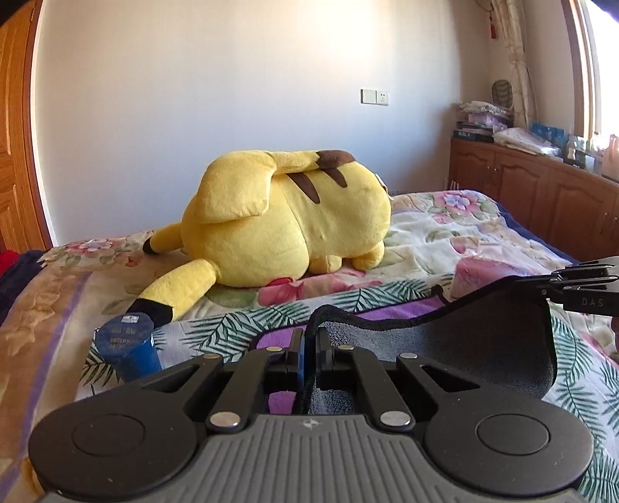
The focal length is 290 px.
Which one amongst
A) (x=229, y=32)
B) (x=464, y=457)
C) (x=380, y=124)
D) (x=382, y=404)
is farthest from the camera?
(x=380, y=124)

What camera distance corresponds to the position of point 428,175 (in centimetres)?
167.4

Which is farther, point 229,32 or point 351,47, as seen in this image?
point 351,47

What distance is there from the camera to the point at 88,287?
0.421 meters

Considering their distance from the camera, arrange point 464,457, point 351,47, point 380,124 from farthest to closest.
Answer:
point 380,124 → point 351,47 → point 464,457

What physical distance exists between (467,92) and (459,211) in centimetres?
131.5

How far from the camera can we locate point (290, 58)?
3.832 ft

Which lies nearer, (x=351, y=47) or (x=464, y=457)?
(x=464, y=457)

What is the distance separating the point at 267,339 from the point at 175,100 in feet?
4.377

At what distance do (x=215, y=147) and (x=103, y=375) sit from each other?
1283 mm

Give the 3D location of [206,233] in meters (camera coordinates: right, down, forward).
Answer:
(-0.160, -0.052, 0.415)

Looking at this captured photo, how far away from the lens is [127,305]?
41.1 cm

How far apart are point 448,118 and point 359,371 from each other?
6.399 ft

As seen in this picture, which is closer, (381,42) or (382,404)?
(382,404)

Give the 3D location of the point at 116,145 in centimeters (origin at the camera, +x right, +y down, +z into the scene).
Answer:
(-99.0, -61.8, 110.6)

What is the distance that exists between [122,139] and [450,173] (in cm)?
196.1

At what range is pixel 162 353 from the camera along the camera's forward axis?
30.3 cm

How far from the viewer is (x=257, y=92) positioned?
121.4 centimetres

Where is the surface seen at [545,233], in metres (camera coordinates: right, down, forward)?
(1.157, -0.171, 1.075)

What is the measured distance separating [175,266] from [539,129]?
6.178 feet

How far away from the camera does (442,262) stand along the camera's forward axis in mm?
558

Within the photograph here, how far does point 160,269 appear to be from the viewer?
0.521 m

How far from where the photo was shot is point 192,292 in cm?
38.8
